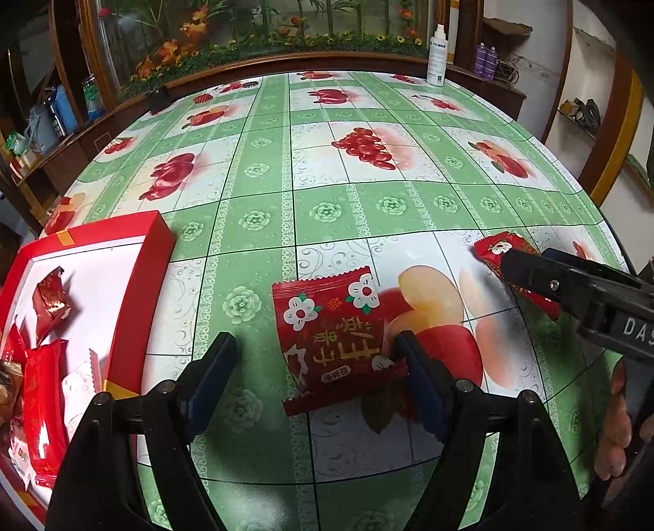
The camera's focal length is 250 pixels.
wooden ledge (x, y): (285,61)
the red gift box depth estimate: 12.2 cm.
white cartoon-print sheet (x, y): Not in view.
red snack packet position in the image: (333,334)
point (275,226) distance from viewpoint: 17.1 cm.
